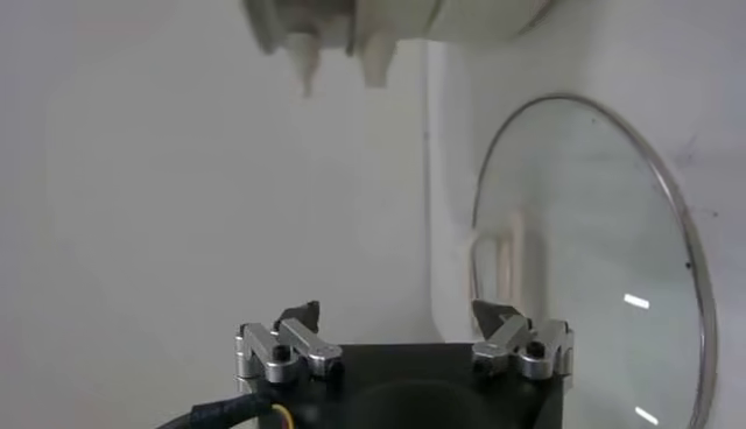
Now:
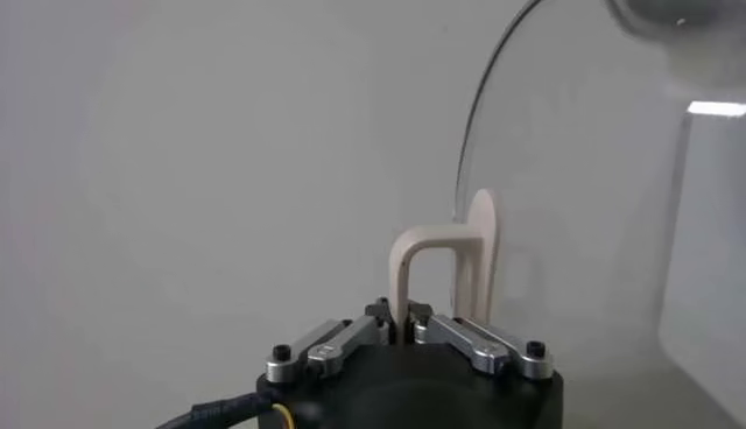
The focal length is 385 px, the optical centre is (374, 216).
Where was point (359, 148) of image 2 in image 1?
[158, 178]
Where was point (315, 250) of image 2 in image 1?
[117, 275]
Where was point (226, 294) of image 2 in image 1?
[16, 327]
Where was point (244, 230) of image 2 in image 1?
[38, 257]
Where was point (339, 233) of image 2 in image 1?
[142, 258]
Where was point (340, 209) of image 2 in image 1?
[142, 234]
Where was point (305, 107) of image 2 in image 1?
[103, 139]
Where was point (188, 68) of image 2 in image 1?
out of view
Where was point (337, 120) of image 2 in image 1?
[135, 152]
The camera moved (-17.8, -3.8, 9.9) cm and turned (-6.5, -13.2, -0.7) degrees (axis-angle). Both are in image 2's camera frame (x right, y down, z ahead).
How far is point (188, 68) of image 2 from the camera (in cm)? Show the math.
Same point in image 1: out of view, so can't triangulate
Depth ≈ 56.1 cm
